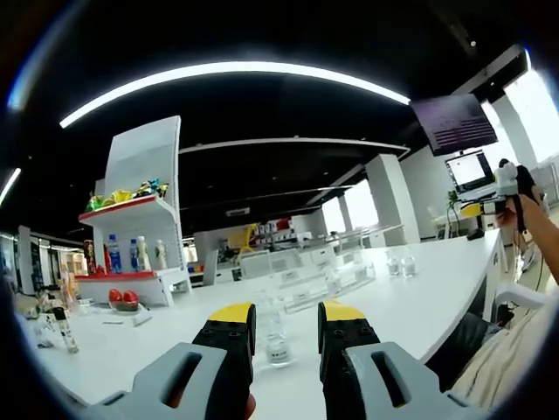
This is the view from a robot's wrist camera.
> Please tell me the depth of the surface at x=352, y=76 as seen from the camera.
about 65.4 in
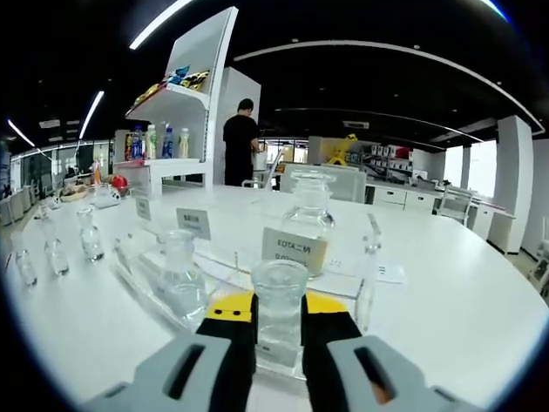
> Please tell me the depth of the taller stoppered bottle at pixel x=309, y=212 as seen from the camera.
about 5.6 in
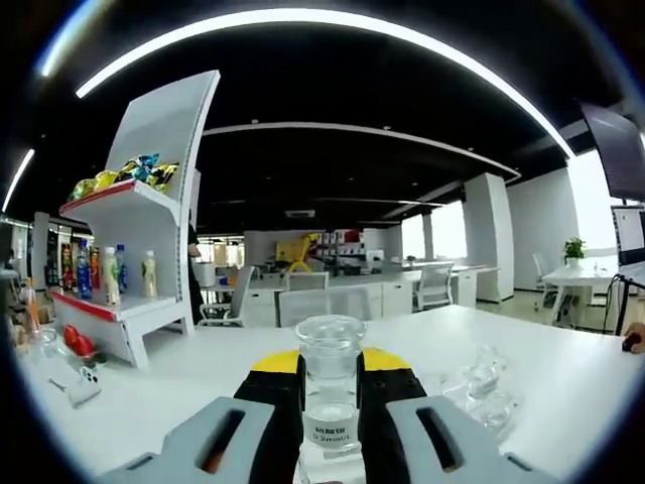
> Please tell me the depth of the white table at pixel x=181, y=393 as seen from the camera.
about 12.0 in
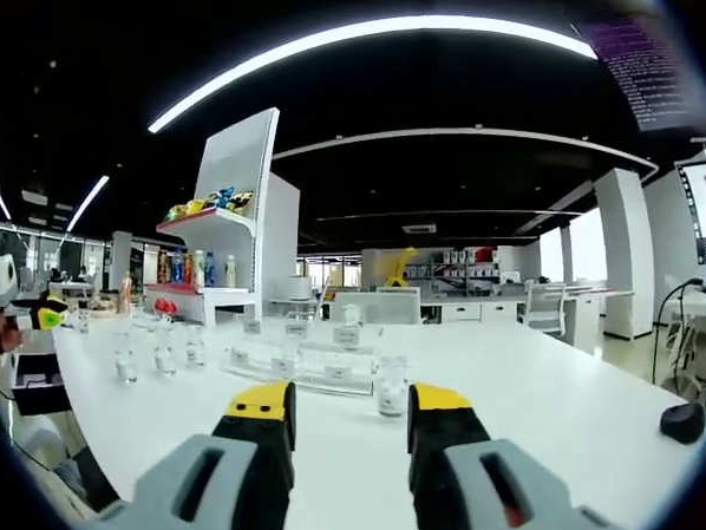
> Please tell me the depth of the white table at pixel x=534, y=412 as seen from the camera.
about 9.7 in
